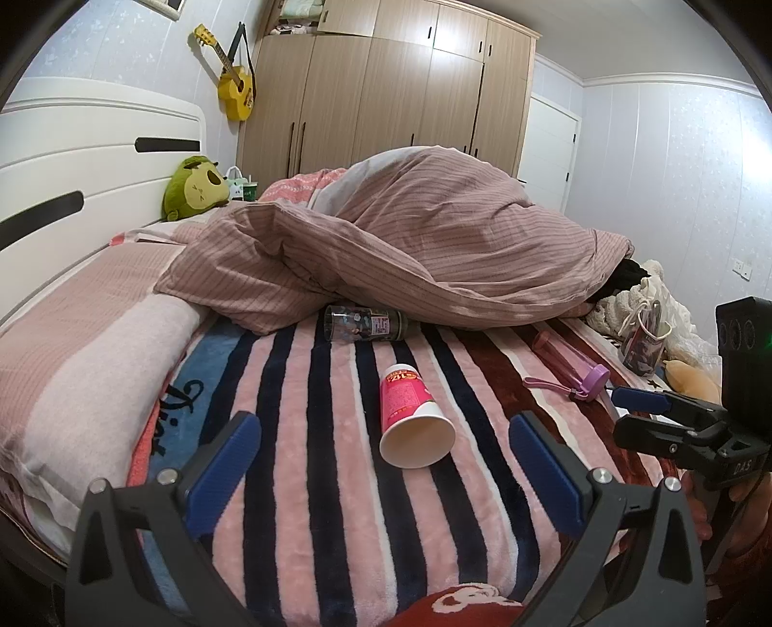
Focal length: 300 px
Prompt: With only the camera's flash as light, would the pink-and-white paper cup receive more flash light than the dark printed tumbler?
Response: yes

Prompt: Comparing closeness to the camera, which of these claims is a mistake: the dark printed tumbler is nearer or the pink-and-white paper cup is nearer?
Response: the dark printed tumbler is nearer

